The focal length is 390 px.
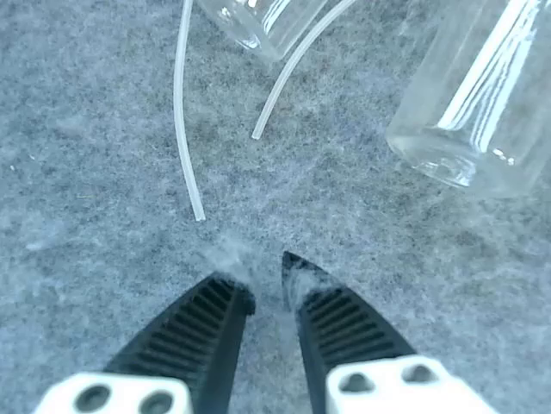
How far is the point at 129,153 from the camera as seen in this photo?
14.8 centimetres

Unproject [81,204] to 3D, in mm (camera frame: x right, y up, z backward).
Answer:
(-74, 1, -148)

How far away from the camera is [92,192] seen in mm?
148

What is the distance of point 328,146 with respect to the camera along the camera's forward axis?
0.454 feet

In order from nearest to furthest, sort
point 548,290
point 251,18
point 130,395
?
point 130,395
point 548,290
point 251,18

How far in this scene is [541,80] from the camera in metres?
0.13

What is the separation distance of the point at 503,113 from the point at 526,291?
59mm

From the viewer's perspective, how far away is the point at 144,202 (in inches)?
5.72

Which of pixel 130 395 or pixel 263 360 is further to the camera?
pixel 263 360

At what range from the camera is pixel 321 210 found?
13.6 centimetres

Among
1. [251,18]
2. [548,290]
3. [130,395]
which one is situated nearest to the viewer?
[130,395]

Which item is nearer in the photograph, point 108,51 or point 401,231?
point 401,231

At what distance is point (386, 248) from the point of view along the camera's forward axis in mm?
132

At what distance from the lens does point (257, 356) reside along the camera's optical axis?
13.7 cm

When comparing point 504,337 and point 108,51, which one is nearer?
point 504,337

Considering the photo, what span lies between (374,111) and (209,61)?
0.211 ft

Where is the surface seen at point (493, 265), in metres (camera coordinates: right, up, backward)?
(0.071, -0.019, -0.128)

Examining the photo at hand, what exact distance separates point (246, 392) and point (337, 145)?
0.09m

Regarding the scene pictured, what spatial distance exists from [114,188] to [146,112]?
3.1 cm

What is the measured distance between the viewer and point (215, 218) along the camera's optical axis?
14.1 centimetres

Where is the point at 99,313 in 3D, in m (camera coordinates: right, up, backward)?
(-0.065, -0.039, -0.143)

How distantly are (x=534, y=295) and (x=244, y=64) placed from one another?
0.13m

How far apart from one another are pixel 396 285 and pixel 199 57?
4.31 inches
